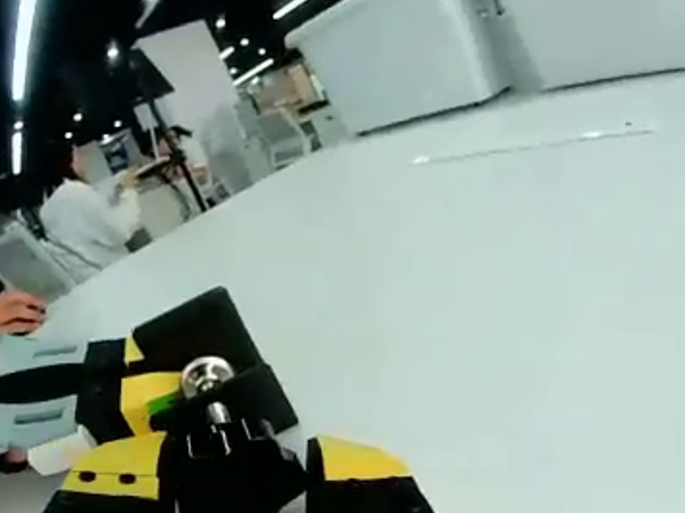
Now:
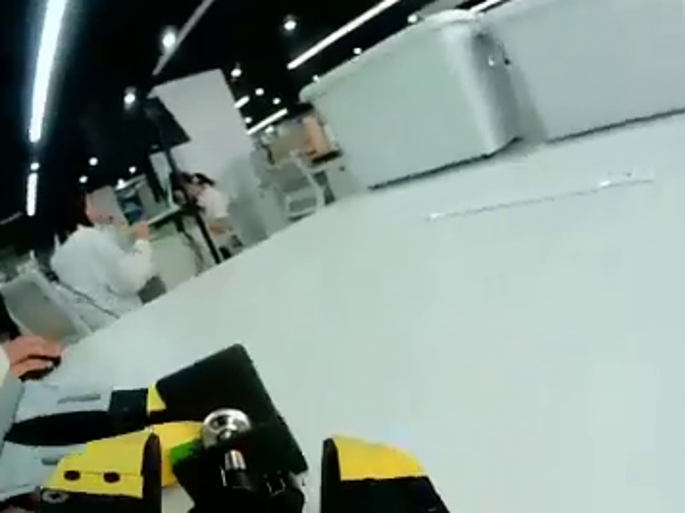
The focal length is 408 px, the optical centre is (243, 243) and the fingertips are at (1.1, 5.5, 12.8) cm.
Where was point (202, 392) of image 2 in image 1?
[182, 340]
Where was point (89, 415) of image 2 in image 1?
[64, 369]
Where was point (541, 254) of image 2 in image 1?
[539, 199]
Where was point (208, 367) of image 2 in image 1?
[187, 313]
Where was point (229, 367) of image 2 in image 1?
[209, 312]
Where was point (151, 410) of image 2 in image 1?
[129, 361]
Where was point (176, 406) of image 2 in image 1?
[154, 356]
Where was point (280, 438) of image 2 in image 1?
[265, 385]
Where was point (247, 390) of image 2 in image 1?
[228, 336]
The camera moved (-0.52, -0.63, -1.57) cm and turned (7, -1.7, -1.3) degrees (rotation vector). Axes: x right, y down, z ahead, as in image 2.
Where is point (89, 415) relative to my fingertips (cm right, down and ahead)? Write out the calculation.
Same point in image 1: (64, 369)
Lens distortion: too large to triangulate
Depth ~ 19.5 cm
Right of the camera ~ -8.4 cm
Down from the camera ~ 9.4 cm
Offset = (right, down, depth) - fingertips = (-8.4, 9.4, 19.5) - (1.1, 5.5, 12.8) = (-9.5, 3.9, 6.7) cm
Is that point where the fingertips would close? no
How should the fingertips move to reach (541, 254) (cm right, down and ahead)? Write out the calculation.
Same point in image 1: (539, 199)
Lens distortion: too large to triangulate
Depth ~ 23.2 cm
Right of the camera ~ 21.1 cm
Down from the camera ~ 0.8 cm
Offset = (right, down, depth) - fingertips = (21.1, 0.8, 23.2) - (1.1, 5.5, 12.8) = (20.0, -4.7, 10.4) cm
Is that point where the fingertips would close? no
